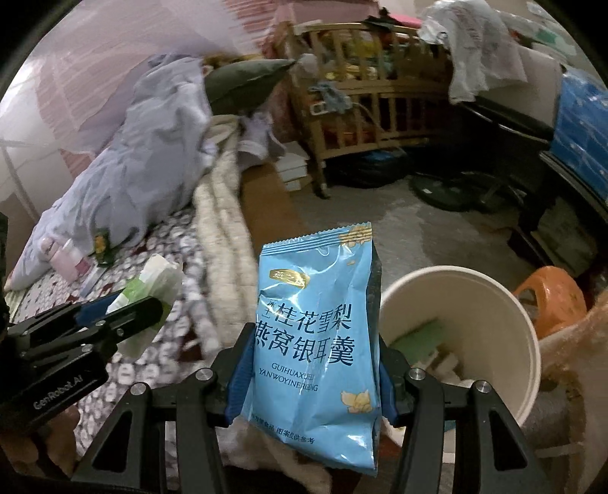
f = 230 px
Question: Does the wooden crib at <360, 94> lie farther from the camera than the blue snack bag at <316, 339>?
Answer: yes

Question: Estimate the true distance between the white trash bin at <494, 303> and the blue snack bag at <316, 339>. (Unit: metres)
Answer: Straight line: 0.334 m.

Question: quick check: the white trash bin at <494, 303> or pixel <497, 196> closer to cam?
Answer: The white trash bin at <494, 303>, I think.

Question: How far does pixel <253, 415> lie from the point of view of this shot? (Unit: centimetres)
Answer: 9.2 cm or so.

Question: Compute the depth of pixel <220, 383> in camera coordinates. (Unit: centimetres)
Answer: I'd say 7.3 cm.

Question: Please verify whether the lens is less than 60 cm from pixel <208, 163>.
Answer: yes

